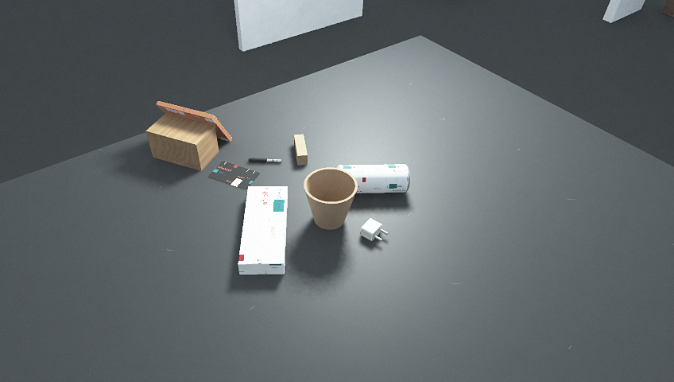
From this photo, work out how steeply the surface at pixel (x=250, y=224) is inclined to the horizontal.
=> ~0 degrees.
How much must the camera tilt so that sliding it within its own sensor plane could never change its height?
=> ~47 degrees.
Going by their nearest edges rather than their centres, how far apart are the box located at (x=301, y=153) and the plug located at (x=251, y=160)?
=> ~3.0 cm.
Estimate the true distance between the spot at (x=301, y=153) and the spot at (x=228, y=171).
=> ~14.8 cm.
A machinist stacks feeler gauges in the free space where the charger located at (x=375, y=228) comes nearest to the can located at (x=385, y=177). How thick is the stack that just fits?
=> ~6.8 cm.
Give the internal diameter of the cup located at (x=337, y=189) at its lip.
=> ~8.2 cm.
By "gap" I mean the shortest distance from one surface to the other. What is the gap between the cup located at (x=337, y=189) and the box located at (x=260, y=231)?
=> ~4.2 cm.
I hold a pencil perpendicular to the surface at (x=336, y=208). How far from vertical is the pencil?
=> ~78 degrees.
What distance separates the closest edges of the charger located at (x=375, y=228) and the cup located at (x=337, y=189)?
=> ~3.4 cm.
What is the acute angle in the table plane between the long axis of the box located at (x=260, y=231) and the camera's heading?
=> ~5 degrees.
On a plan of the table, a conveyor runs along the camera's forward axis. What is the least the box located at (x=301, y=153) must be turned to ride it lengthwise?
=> ~12 degrees.
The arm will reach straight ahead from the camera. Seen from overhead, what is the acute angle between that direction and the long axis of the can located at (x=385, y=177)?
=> ~84 degrees.
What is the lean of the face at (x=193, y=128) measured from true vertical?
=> ~90 degrees.
